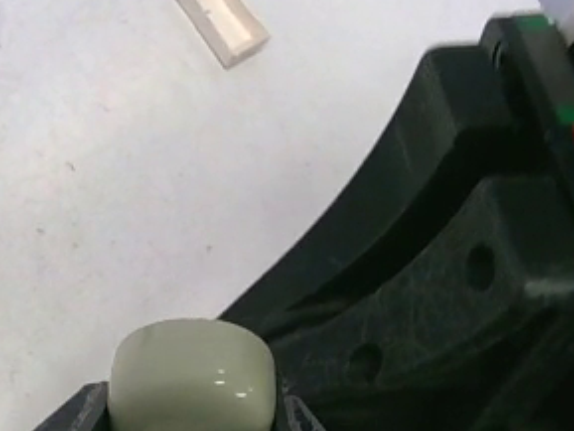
Operator: Can you see whether the spot at (431, 288) or the spot at (124, 94) is farther from the camera?
Robot: That's the spot at (124, 94).
Operator: please estimate depth for the spot at (304, 416)
Round it.
Robot: Its depth is about 12 cm.
Operator: Please report the distance between the lens and the spot at (213, 80). Round it.
Robot: About 44 cm.
Operator: Between the spot at (410, 102) and the spot at (203, 360), which is further from where the shot was taken?
Robot: It's the spot at (410, 102).
Operator: what is distance of the spot at (376, 32) to the camera
Round it.
Robot: Close to 53 cm.
Operator: need distance the spot at (376, 32) to the spot at (431, 288)
Round it.
Robot: Looks like 41 cm.
